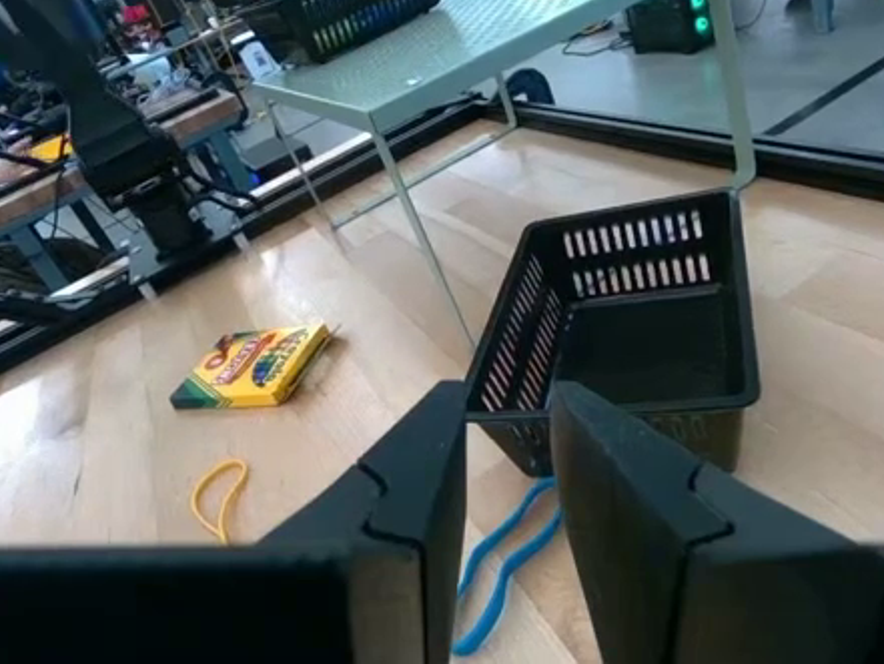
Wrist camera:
(1) Suppose the planner mirrors the frame horizontally. Which side, right or left, holds the yellow-green crayon box @ <253, 366>?
Solution: right
(2) Which way, right or left, should the yellow-green crayon box @ <253, 366> be pushed, as seen from the camera, to bring it to the middle of the picture?
Solution: right
(3) Would the part of the black basket @ <628, 323> survive a crop that discards the right half of the image?
Solution: no
